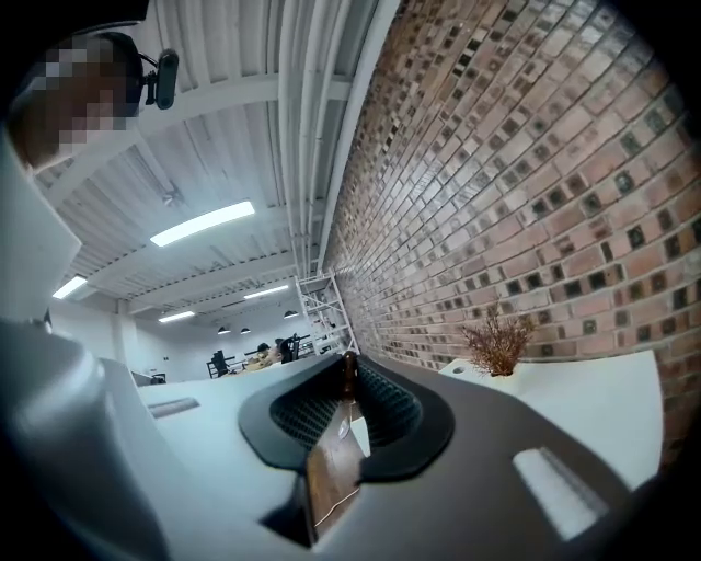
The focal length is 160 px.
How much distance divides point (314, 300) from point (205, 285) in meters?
2.794

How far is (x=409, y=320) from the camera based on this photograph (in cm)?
107.3

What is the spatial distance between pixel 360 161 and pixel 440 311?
3.777 ft

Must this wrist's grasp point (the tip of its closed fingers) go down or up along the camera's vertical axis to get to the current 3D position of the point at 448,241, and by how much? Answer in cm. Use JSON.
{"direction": "up", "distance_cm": 19.8}

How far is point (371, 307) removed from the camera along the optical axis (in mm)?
1622

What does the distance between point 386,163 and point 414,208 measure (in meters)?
0.352

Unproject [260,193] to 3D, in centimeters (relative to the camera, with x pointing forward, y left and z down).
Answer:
(195.0, 122.9, -110.8)

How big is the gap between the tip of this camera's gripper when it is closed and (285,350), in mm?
1802

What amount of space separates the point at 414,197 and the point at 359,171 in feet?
2.078

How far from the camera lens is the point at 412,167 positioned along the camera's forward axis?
700 mm

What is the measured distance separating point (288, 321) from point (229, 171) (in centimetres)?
400.2

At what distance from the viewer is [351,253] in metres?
1.791

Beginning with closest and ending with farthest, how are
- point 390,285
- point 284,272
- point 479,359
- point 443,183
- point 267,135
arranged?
point 479,359, point 443,183, point 390,285, point 267,135, point 284,272

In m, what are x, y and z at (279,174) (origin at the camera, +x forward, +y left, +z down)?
(1.808, 0.894, -1.264)

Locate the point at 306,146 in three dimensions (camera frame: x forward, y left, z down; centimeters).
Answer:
(117.3, 37.9, -109.3)

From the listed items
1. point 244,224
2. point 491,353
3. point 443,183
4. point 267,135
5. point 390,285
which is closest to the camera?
point 491,353

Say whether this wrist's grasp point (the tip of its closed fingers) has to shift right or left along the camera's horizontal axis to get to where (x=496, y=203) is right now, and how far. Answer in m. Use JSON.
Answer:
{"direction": "right", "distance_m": 0.484}

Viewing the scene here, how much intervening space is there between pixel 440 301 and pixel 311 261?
3.423m

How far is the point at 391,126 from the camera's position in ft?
2.322

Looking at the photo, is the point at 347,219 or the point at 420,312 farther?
the point at 347,219

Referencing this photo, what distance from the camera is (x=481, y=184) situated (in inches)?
17.29

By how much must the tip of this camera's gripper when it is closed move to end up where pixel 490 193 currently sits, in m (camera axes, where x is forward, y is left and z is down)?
(0.315, -0.471, -0.325)

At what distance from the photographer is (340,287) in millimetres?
2648

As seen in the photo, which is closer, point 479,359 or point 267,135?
point 479,359

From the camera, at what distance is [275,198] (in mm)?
2150

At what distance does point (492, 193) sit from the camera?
1.362 feet
